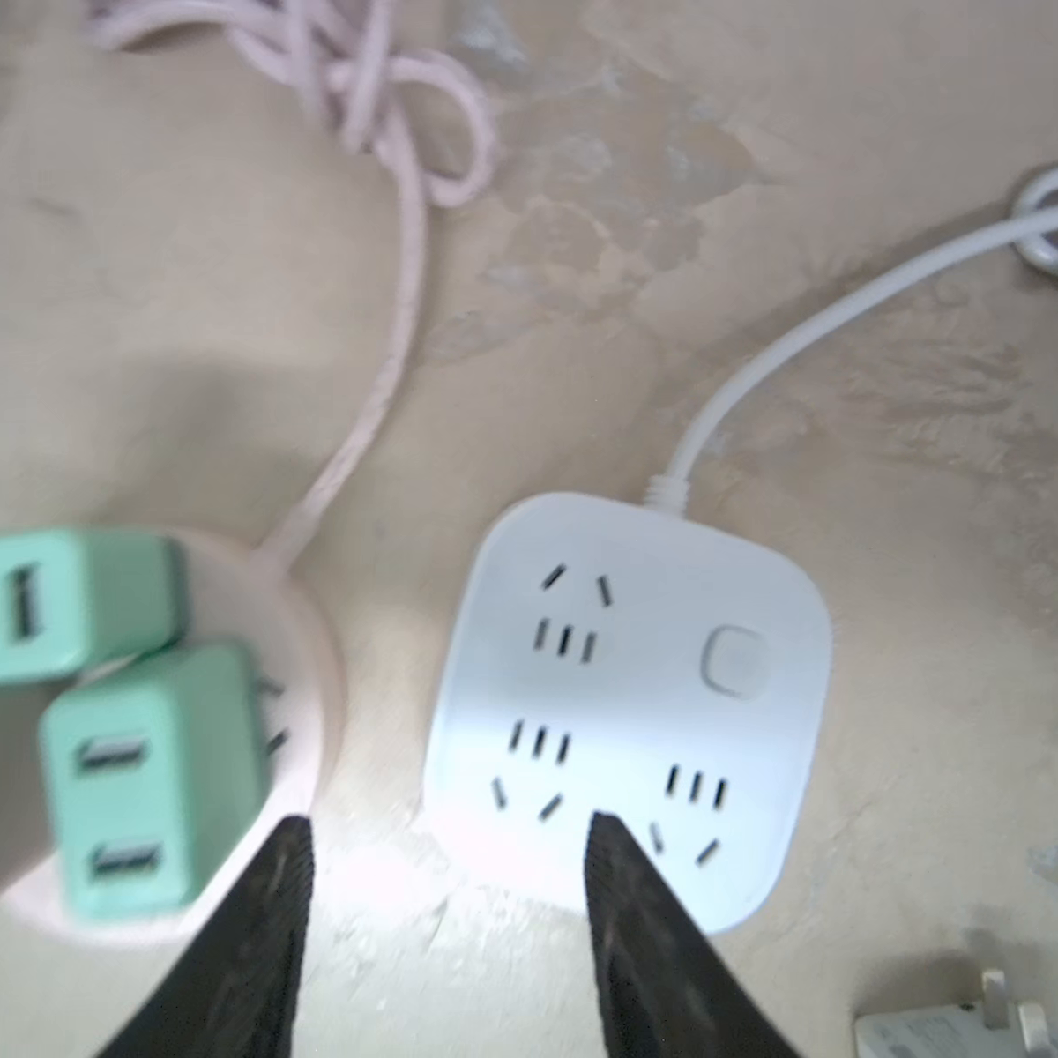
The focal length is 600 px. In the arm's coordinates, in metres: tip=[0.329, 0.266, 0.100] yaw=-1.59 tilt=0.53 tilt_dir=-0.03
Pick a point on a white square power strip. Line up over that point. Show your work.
White square power strip: pixel (639, 651)
Where the gripper would land: (443, 747)
Gap right in the image ≈ 0.051 m
Gap up in the image ≈ 0.023 m
Image right, in the arm's axes = (cos(yaw), sin(yaw)) = (cos(-1.59), sin(-1.59)) = (-0.019, -1.000)
Image up, in the arm's axes = (-sin(yaw), cos(yaw)) = (1.000, -0.019)
Move = gap right × image right + gap up × image up = 0.051 × (-0.019, -1.000) + 0.023 × (1.000, -0.019) = (0.022, -0.051) m
Target = tip + move = (0.329, 0.266) + (0.022, -0.051) = (0.351, 0.215) m
Distance to move = √(0.022² + (-0.051)²) = 0.056 m
Lined up before the move (within 0.02 m)? 0.056 ≥ 0.02, so no
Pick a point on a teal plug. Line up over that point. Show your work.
Teal plug: pixel (22, 607)
Where the gripper would land: (443, 747)
Gap right in the image ≈ -0.077 m
Gap up in the image ≈ 0.038 m
Image right, in the arm's axes = (cos(yaw), sin(yaw)) = (cos(-1.59), sin(-1.59)) = (-0.019, -1.000)
Image up, in the arm's axes = (-sin(yaw), cos(yaw)) = (1.000, -0.019)
Move = gap right × image right + gap up × image up = -0.077 × (-0.019, -1.000) + 0.038 × (1.000, -0.019) = (0.039, 0.076) m
Target = tip + move = (0.329, 0.266) + (0.039, 0.076) = (0.368, 0.342) m
Distance to move = √(0.039² + 0.076²) = 0.085 m
Lined up before the move (within 0.02 m)? 0.085 ≥ 0.02, so no
